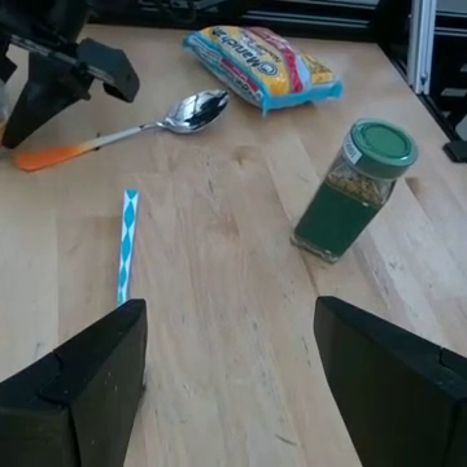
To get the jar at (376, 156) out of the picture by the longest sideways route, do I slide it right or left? Left
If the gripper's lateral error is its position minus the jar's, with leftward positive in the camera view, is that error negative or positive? Positive
